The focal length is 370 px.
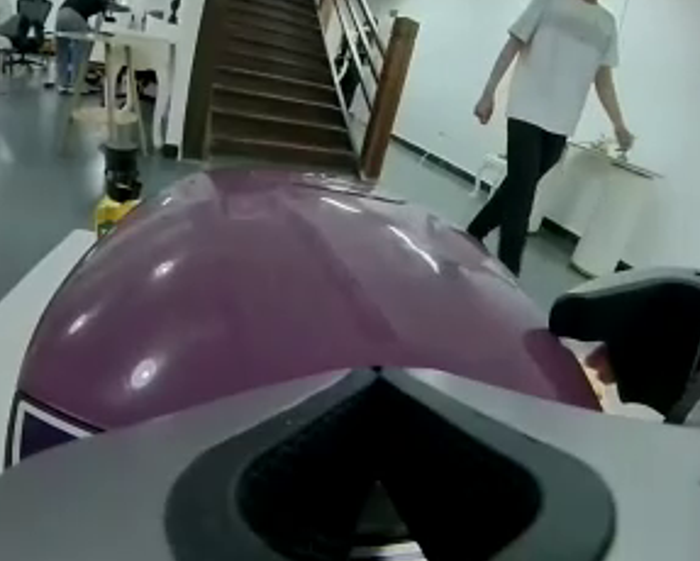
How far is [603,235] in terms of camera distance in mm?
2003

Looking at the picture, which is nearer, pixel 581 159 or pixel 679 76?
pixel 679 76

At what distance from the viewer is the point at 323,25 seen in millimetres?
3605

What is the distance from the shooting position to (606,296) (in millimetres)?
194

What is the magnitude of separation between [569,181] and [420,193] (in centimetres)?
118.8

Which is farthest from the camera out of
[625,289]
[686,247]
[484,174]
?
[484,174]

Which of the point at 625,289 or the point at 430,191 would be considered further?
the point at 430,191

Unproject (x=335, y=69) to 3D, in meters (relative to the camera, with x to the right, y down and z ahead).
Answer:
(-0.170, -2.126, 3.320)

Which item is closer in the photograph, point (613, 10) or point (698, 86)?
point (698, 86)

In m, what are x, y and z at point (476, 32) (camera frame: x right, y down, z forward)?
(1.341, -2.539, 3.125)

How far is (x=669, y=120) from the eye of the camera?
1.77 meters

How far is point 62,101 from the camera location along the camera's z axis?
9.482 ft

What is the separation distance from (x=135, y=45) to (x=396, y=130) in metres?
3.52

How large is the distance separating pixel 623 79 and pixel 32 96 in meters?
5.42

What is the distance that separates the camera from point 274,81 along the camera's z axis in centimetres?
294.2

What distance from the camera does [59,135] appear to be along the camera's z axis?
2.17m

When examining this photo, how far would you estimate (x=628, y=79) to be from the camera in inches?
76.93

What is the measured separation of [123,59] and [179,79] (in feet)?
1.42

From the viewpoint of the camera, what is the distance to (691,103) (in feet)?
5.30

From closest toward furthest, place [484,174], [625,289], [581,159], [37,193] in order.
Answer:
1. [625,289]
2. [37,193]
3. [581,159]
4. [484,174]

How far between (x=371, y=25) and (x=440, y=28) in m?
1.37

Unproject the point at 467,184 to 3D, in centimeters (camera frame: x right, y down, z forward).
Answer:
(117.0, -93.0, 345.9)

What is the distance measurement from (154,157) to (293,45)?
6.750 ft
